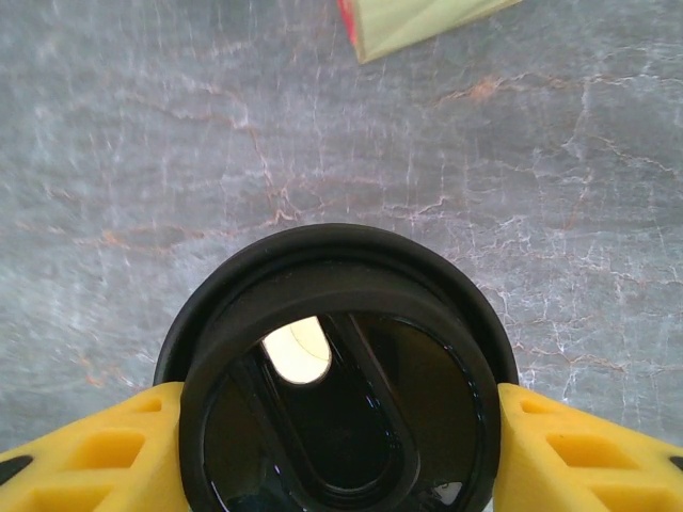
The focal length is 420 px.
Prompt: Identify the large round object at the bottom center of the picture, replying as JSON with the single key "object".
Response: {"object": "black lidded cup"}

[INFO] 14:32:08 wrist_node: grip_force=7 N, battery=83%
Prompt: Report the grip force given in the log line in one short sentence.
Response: The grip force is 7 N.

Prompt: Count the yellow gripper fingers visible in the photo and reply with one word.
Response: Two

Prompt: Is the gap between the fingertips and the spot at (416, 21) smaller than 300 millimeters? (Y/N)
Response: Y

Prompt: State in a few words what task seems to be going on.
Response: Grasping a black lidded cup

